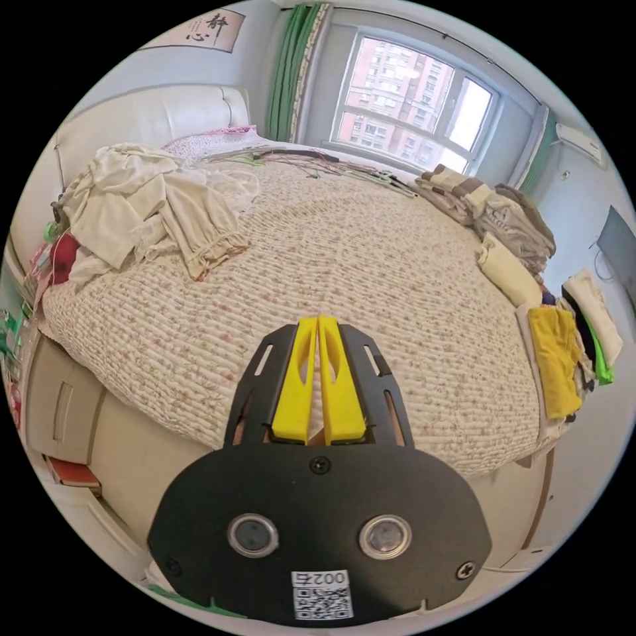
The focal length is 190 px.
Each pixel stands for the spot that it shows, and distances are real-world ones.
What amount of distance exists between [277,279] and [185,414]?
0.232 metres

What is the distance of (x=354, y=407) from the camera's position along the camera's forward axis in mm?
67

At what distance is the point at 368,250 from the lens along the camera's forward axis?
0.374 meters

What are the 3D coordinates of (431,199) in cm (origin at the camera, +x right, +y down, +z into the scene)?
(58.5, -64.7, 74.7)

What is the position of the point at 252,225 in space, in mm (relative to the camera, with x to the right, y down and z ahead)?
(-148, -211, 357)

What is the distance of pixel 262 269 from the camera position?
0.959ft

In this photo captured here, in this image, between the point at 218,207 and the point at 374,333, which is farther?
the point at 218,207

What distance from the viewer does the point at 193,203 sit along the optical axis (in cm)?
28.2

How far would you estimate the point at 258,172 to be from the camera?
0.621m

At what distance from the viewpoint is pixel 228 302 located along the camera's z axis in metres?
0.245

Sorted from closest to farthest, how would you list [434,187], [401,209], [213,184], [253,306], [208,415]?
[208,415] → [253,306] → [213,184] → [401,209] → [434,187]

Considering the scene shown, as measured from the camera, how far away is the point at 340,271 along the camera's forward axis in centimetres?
31.7

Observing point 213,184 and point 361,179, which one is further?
point 361,179

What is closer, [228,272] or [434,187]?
[228,272]

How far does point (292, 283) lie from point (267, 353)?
214 mm

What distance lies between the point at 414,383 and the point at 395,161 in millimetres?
2627

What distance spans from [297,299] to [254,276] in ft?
0.268

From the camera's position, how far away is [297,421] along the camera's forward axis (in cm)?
6.2

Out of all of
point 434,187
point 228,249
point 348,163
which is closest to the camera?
point 228,249

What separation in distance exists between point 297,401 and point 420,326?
0.275 metres

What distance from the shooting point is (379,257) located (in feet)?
1.200

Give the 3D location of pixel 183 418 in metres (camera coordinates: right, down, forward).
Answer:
(-0.167, 0.116, 0.172)

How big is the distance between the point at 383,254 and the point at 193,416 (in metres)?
0.437
